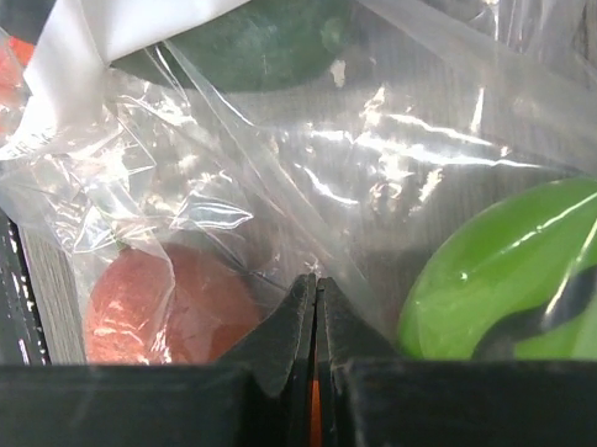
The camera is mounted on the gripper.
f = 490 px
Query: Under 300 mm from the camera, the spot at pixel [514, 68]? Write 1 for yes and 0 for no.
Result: 1
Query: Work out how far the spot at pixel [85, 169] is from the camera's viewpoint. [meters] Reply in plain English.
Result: From the lens, the spot at pixel [85, 169] is about 0.20 m away.
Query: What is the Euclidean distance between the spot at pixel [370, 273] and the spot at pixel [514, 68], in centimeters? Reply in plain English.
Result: The actual distance between the spot at pixel [370, 273] and the spot at pixel [514, 68] is close to 8 cm.
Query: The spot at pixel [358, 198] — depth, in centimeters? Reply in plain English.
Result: Relative to the camera, the spot at pixel [358, 198] sits at a depth of 16 cm.
